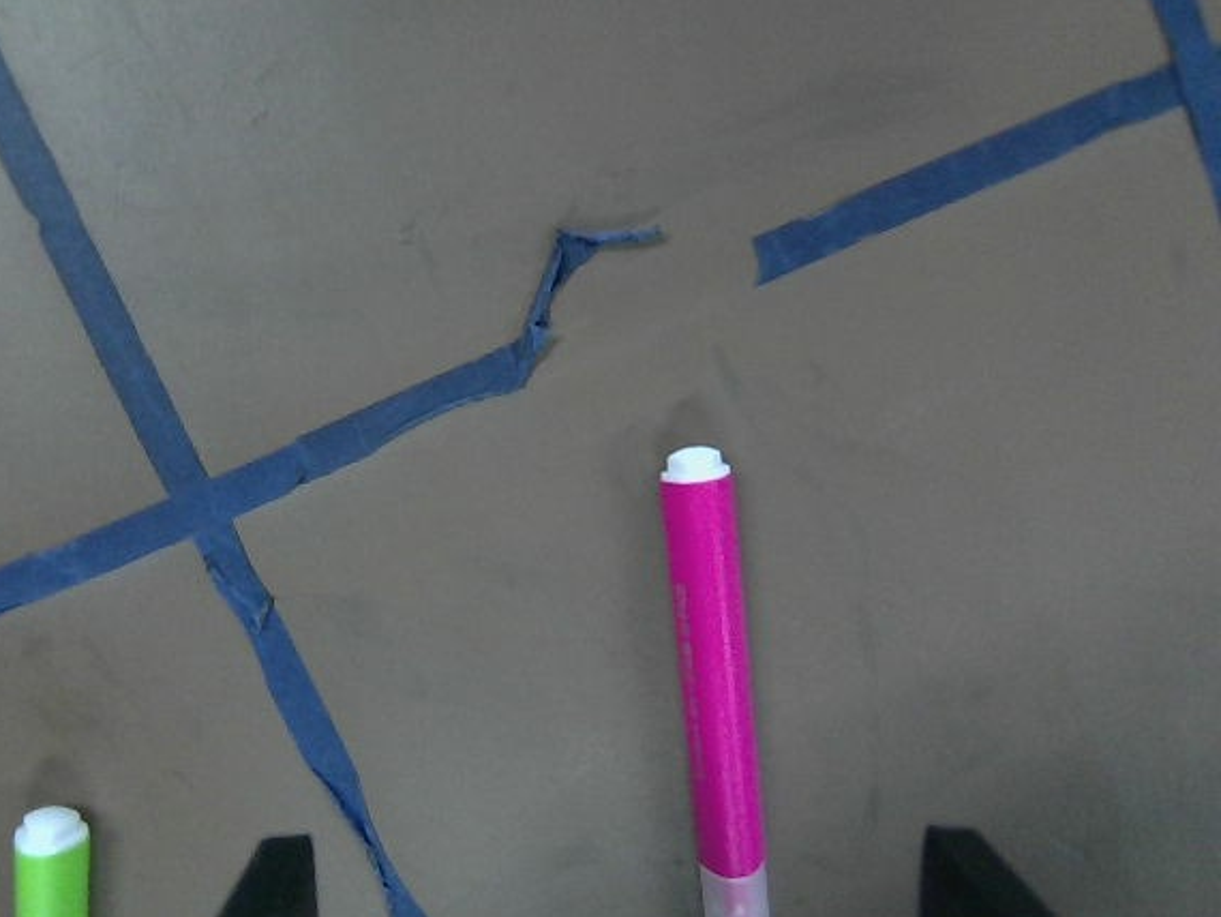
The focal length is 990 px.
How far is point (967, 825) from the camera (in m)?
0.239
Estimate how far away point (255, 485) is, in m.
0.221
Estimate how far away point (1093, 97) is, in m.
0.214
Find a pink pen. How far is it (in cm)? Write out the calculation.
Position in the image: (695, 485)
Opposite edges: (687, 732), (753, 725)
Apparent span = sqrt((753 - 687)^2 + (732 - 725)^2) = 66 px
Real span ≈ 1.5 cm
Distance = focal length * real span / apparent span = 990 * 1.5 / 66 = 22.5 cm
